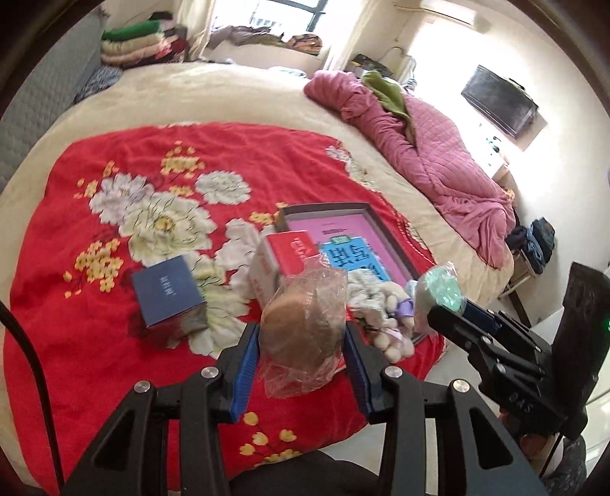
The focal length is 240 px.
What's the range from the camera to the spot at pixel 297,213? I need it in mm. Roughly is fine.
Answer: 424 millimetres
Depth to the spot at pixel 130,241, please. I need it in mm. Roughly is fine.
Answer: 288 millimetres
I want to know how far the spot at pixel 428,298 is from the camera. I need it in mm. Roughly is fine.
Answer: 154 millimetres
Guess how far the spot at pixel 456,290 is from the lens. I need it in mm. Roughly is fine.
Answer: 157 millimetres
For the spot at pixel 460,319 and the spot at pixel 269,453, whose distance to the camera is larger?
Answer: The spot at pixel 269,453
